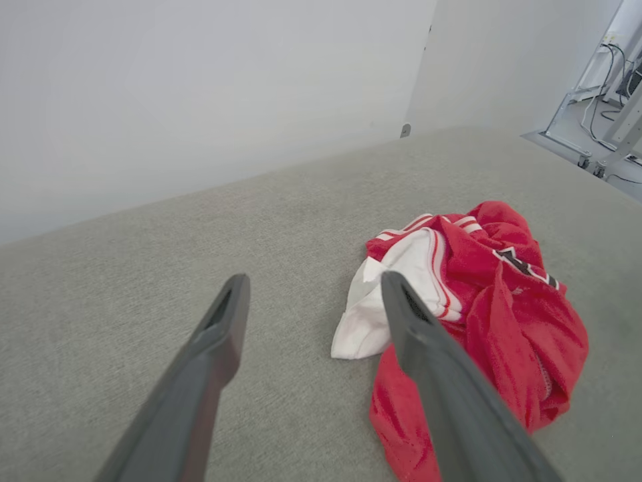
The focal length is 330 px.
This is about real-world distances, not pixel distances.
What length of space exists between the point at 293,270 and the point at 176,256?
11.8 cm

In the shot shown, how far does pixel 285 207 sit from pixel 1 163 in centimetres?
34.6

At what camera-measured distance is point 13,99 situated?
348 mm

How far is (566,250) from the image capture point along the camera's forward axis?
0.39 meters

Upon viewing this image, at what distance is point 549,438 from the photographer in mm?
247

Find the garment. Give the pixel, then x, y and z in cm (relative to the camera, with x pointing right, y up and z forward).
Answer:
(493, 302), at (11.9, -4.2, 22.6)

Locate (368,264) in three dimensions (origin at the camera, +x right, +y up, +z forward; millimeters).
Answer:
(40, -20, 274)

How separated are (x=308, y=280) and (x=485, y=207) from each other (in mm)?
184

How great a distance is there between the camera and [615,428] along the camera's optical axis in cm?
26.0

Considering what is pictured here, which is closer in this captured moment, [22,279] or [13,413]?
[13,413]

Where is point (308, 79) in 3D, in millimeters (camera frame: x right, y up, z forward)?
(-22, 286, 574)

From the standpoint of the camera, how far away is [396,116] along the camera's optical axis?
0.78 m

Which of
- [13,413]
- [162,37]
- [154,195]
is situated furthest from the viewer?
[154,195]

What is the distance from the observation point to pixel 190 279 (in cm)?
30.3

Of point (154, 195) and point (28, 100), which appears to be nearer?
point (28, 100)

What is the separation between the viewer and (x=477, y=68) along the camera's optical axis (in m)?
0.93

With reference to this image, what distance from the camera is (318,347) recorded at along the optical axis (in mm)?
267

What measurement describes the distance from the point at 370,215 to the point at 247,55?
1.036 feet
